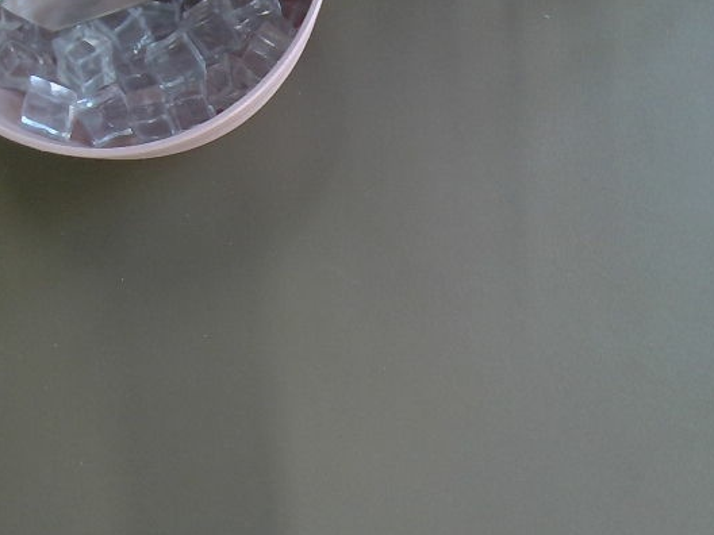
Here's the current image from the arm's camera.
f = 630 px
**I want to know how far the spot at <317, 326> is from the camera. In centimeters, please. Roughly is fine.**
About 36cm.

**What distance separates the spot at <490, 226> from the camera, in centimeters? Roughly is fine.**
About 36cm.

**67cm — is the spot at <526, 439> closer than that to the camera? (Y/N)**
Y.

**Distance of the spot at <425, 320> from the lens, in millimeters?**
About 356mm.

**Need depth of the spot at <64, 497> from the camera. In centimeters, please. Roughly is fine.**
About 35cm.

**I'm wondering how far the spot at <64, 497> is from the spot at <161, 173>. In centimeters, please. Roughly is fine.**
About 19cm.

